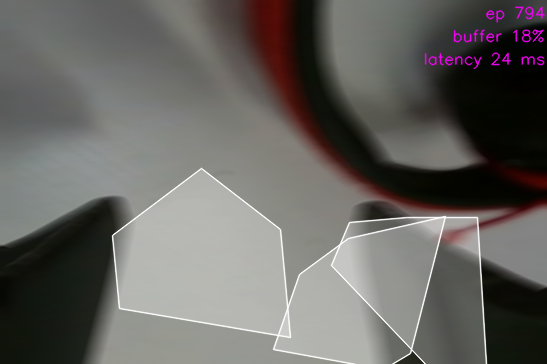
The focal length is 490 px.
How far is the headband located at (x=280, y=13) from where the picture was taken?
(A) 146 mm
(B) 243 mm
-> A
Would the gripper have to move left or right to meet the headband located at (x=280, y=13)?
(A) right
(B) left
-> A
